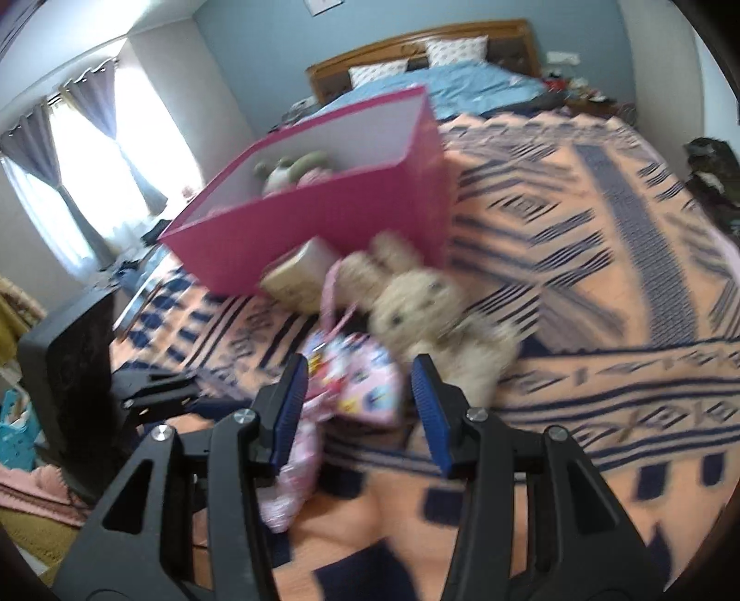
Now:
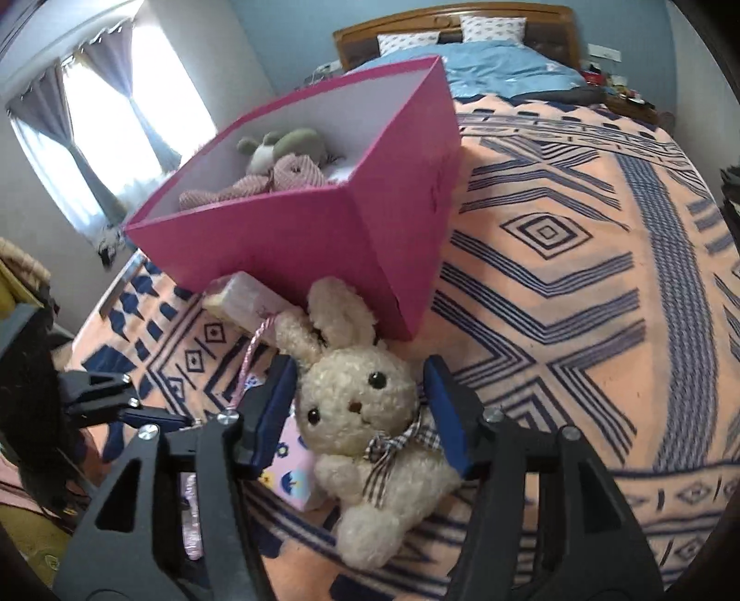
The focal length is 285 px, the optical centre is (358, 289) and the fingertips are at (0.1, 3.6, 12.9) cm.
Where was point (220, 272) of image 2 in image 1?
[273, 257]
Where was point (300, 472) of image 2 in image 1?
[385, 384]
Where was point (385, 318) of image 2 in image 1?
[427, 255]
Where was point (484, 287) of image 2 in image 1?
[484, 248]
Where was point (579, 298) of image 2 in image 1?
[557, 242]
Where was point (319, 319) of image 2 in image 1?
[383, 257]
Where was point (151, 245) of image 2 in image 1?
[189, 250]
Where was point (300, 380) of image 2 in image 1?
[373, 305]
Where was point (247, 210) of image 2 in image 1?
[307, 194]
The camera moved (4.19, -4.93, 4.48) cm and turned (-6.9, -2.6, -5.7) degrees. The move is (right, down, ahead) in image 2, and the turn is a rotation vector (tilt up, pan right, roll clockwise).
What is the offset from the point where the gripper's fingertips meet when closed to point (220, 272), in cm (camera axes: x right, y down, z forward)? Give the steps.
Same point in image 1: (273, 257)
Lens distortion: too large to triangulate
Estimated depth ≈ 18.6 cm
Right of the camera ≈ -9.8 cm
Down from the camera ≈ -1.2 cm
From the fingertips = (right, down, depth) - fingertips = (-9.8, -1.2, 18.6) - (0.1, 3.6, 12.9) = (-9.9, -4.8, 5.7) cm
Between the fingers? no
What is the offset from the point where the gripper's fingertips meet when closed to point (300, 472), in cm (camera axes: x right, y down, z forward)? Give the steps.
Same point in image 1: (385, 384)
Lens distortion: too large to triangulate
Estimated depth ≈ 11.1 cm
Right of the camera ≈ -2.7 cm
Down from the camera ≈ 8.5 cm
From the fingertips = (right, down, depth) - fingertips = (-2.7, 8.5, 11.1) - (0.1, 3.6, 12.9) = (-2.8, 4.9, -1.8) cm
Between the fingers? no
